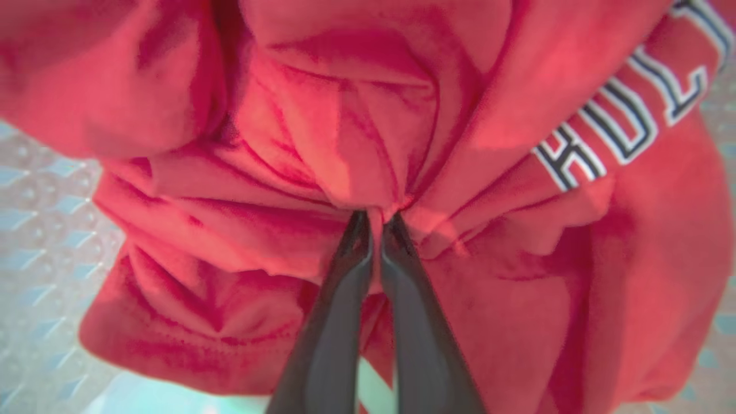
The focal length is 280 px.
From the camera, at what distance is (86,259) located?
0.566 feet

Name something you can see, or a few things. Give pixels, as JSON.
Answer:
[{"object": "clothing", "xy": [517, 322]}]
